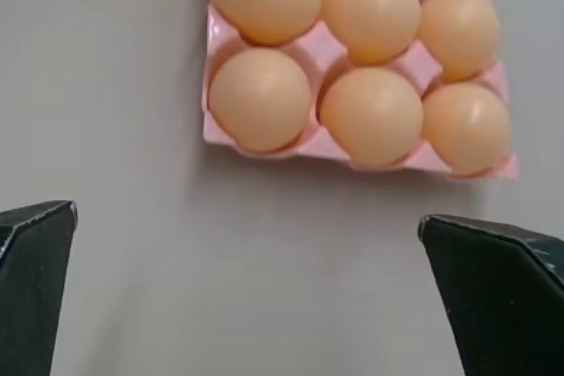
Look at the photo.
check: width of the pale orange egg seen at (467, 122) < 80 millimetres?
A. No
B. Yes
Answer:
B. Yes
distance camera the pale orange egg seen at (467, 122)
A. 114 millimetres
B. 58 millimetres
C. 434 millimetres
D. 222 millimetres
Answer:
D. 222 millimetres
